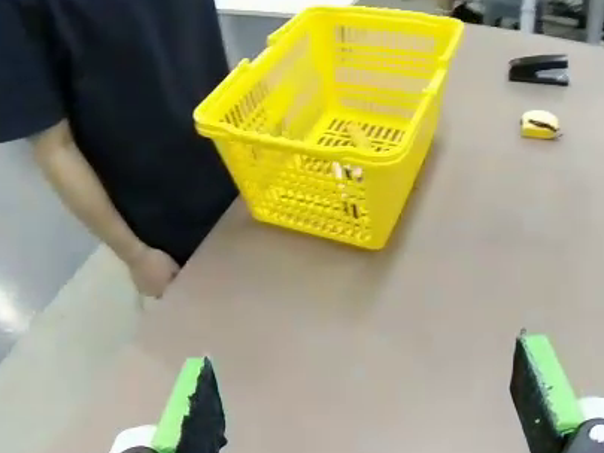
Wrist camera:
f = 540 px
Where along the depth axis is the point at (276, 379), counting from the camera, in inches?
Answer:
About 23.0in
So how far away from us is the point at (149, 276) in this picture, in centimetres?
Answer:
About 90.6cm
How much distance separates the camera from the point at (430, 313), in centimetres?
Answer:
About 61.5cm
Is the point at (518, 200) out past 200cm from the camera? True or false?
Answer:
False
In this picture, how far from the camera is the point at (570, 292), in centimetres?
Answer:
About 60.3cm
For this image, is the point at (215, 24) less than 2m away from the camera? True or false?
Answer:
True
